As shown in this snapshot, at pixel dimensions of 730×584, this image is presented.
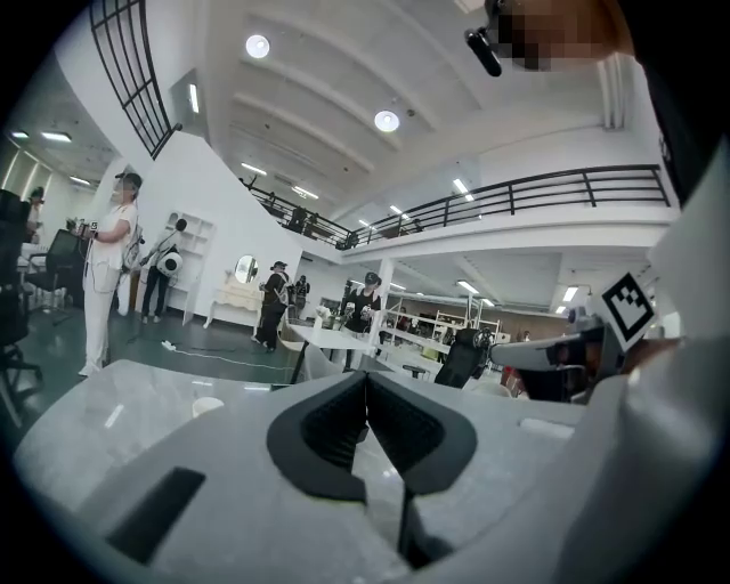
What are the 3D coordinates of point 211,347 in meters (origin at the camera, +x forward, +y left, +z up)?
(1.965, 2.288, -0.889)

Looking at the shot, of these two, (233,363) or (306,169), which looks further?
(306,169)

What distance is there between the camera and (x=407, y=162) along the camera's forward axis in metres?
4.967

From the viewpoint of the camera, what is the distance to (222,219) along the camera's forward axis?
2.784 m

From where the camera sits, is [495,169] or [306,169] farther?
[306,169]

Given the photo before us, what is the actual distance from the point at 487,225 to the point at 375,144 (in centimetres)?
534.6

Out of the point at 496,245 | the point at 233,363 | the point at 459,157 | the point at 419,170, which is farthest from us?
the point at 419,170

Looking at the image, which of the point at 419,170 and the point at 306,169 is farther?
the point at 306,169

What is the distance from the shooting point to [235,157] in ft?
18.637

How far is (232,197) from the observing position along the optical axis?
111.48 inches

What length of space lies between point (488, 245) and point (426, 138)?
4.587 metres

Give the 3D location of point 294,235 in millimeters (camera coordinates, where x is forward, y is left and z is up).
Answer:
(5300, 2345, 1716)

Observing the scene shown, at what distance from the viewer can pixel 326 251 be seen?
19.938 ft

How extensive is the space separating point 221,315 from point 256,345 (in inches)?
43.88

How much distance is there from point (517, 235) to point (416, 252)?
6.282 feet

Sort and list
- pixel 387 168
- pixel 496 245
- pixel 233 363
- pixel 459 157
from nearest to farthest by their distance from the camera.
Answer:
1. pixel 233 363
2. pixel 496 245
3. pixel 459 157
4. pixel 387 168

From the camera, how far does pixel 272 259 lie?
11.654 ft

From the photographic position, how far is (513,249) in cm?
203.8

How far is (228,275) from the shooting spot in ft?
9.728

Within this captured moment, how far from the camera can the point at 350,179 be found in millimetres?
6969

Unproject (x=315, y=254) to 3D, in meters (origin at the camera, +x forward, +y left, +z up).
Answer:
(5.825, 1.774, 1.144)

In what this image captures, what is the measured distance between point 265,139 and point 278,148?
0.676 meters

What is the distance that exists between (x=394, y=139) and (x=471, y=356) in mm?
6737
